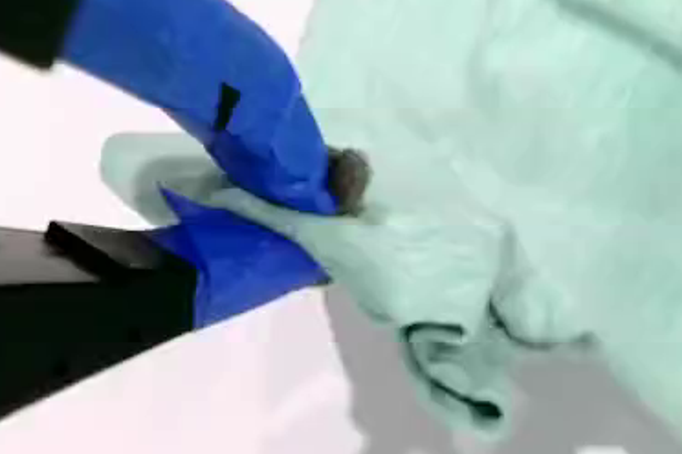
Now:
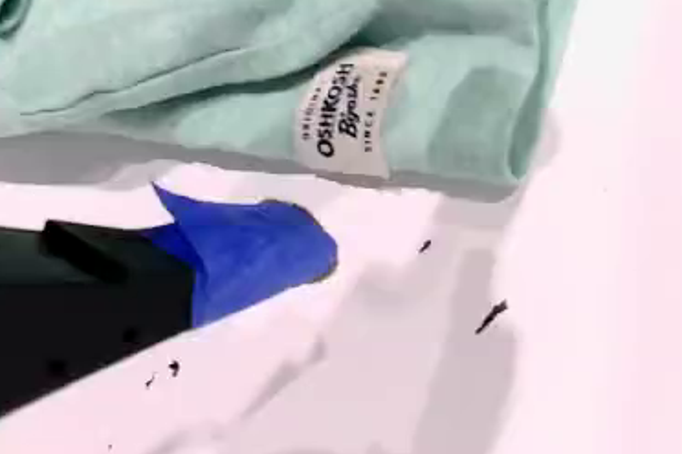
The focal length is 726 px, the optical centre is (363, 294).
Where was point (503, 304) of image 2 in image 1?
out of view
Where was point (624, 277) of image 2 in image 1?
out of view
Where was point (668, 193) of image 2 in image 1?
out of view
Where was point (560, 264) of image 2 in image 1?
out of view
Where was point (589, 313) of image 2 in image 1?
out of view
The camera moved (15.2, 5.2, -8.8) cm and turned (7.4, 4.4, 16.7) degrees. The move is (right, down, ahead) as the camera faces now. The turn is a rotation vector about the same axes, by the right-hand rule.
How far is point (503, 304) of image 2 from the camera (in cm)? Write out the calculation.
Match in image 1: out of view, so can't triangulate
Estimated depth ≈ 11.6 cm
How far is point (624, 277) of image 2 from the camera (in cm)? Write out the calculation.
Match in image 1: out of view, so can't triangulate
Estimated depth ≈ 10.6 cm
